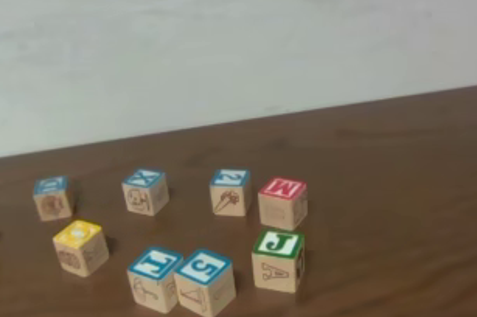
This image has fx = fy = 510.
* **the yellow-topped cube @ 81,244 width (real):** 3.9 centimeters
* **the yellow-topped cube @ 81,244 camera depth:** 38.5 centimeters
